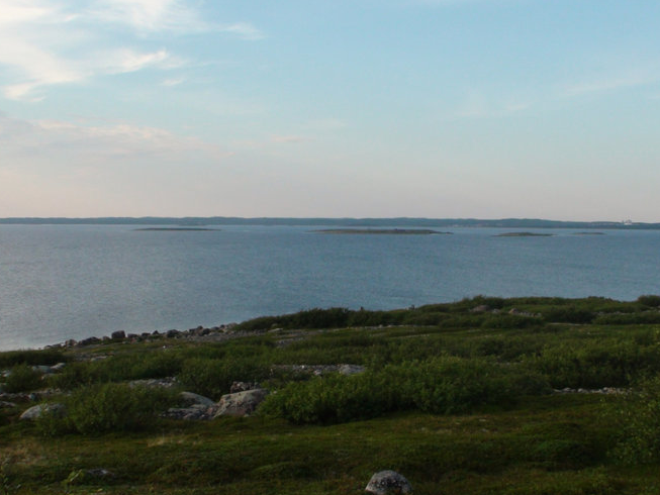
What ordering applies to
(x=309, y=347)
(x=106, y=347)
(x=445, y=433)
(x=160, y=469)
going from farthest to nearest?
(x=106, y=347)
(x=309, y=347)
(x=445, y=433)
(x=160, y=469)

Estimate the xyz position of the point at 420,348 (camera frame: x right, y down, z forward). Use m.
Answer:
(4.21, 4.67, 26.73)

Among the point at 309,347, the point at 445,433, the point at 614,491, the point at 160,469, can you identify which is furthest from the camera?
the point at 309,347

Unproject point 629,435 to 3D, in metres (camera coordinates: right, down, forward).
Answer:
(6.15, 3.88, 11.79)

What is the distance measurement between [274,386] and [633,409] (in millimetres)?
10417

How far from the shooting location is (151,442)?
512 inches

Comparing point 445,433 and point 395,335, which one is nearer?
point 445,433

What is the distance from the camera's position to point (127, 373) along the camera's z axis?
24036mm

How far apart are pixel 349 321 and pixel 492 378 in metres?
29.1

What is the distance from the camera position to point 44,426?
47.4 ft

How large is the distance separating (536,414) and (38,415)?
43.9 feet

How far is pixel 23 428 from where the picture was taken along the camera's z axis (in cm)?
1496

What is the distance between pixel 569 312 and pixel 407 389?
3057 centimetres

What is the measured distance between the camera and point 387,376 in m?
17.3

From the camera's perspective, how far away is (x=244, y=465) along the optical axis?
11273 mm

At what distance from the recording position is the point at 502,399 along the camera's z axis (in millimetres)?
16735

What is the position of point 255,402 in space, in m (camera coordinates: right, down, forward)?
(-2.21, 4.59, 17.11)

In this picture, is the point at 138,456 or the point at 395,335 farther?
the point at 395,335

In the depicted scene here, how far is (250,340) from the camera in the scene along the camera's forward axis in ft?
115

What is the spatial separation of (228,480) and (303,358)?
15.9 metres

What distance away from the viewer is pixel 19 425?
15225 mm

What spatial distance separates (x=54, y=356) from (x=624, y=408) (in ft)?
96.1

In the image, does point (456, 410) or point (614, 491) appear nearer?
point (614, 491)
